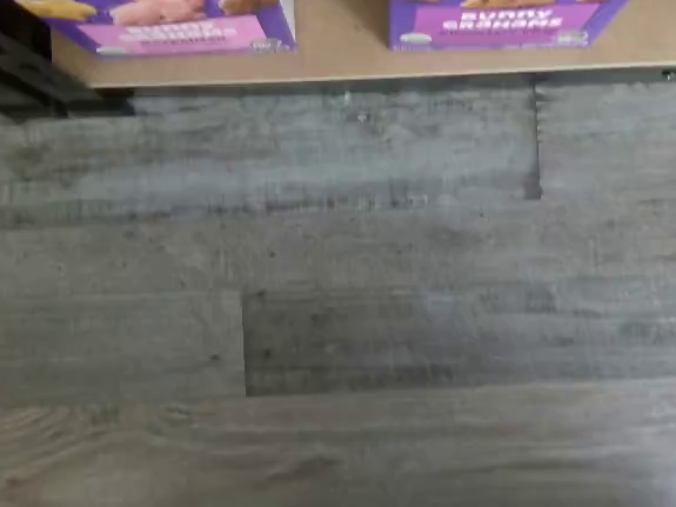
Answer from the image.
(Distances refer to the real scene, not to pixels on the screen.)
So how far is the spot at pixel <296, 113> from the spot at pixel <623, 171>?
26.1 centimeters
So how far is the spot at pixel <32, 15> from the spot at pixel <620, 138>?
43.2 centimeters
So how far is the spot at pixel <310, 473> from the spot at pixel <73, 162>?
31.3 centimeters
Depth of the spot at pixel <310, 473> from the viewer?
55.7 centimeters
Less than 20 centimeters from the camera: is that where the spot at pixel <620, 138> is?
no
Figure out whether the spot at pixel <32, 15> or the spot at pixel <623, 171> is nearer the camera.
the spot at pixel <32, 15>
